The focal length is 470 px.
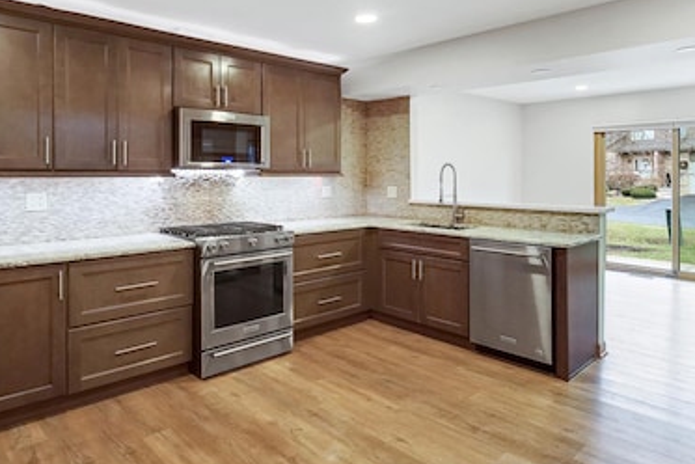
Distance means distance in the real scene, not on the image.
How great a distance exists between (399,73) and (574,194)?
4200mm

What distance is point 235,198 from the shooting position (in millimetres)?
4195

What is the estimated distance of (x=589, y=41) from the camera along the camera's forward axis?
10.3ft

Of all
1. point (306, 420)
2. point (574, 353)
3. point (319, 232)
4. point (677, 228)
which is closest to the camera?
point (306, 420)

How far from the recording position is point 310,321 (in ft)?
13.3

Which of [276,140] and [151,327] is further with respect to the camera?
[276,140]

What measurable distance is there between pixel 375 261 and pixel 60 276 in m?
2.66

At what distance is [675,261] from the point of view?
6.38 meters

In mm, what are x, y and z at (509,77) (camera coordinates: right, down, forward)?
(1317, -1282, 3856)

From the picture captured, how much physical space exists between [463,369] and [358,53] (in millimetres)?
2805

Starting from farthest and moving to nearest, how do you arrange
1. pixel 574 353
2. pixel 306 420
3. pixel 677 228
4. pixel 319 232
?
pixel 677 228 > pixel 319 232 > pixel 574 353 > pixel 306 420

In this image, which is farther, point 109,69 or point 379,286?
point 379,286

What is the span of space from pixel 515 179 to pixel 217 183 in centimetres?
526

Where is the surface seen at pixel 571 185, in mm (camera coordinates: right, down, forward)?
(3329, -733, 7242)

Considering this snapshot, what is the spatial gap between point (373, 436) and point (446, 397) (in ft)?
2.18

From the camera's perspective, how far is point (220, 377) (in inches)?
130

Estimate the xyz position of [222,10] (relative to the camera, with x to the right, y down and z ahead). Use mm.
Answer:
(-851, -1508, 3041)

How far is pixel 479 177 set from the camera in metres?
6.77

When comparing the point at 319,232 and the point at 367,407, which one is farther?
the point at 319,232

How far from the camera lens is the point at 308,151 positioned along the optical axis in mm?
4388

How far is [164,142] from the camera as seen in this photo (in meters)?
3.38

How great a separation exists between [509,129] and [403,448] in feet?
19.7

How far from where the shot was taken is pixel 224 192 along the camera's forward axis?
162 inches
